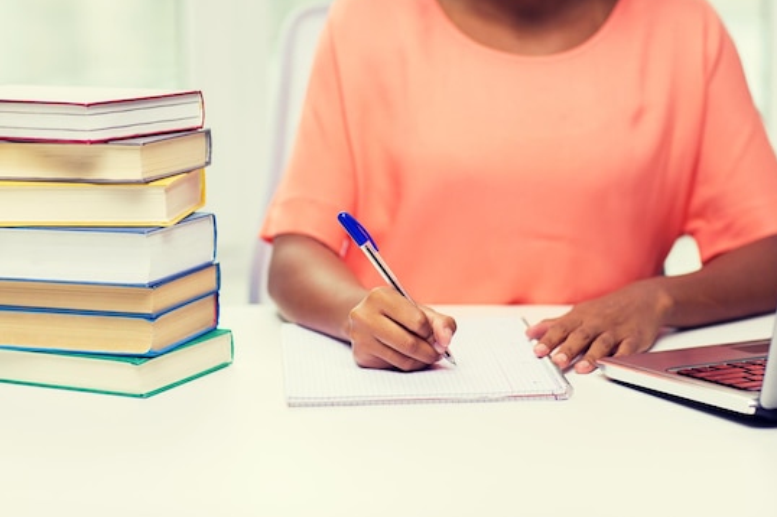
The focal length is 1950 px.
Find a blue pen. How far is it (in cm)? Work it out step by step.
Position in the image: (376, 257)
Endpoints: (341, 213), (455, 363)
Size in the image = √((455 − 341)² + (363 − 213)²) = 188 px
True size ≈ 14.4 cm
Depth = focal length × true size / size in the image = 1950 × 14.4 / 188 = 149.4 cm
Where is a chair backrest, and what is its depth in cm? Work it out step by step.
Position in the image: (286, 117)
Endpoints: (252, 302), (306, 7)
Size in the image = √((306 − 252)² + (302 − 7)²) = 300 px
True size ≈ 31.7 cm
Depth = focal length × true size / size in the image = 1950 × 31.7 / 300 = 206.1 cm
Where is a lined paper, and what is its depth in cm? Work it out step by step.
Position in the image: (472, 377)
Endpoints: (285, 371), (556, 368)
Size in the image = √((556 − 285)² + (371 − 368)²) = 271 px
True size ≈ 20.5 cm
Depth = focal length × true size / size in the image = 1950 × 20.5 / 271 = 147.5 cm
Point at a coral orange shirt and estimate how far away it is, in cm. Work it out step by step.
Position in the image: (526, 146)
Endpoints: (296, 146), (773, 155)
Size in the image = √((773 − 296)² + (155 − 146)²) = 477 px
True size ≈ 46.7 cm
Depth = focal length × true size / size in the image = 1950 × 46.7 / 477 = 190.9 cm
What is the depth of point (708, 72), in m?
1.934
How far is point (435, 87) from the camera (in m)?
1.911
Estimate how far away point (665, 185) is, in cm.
192.7
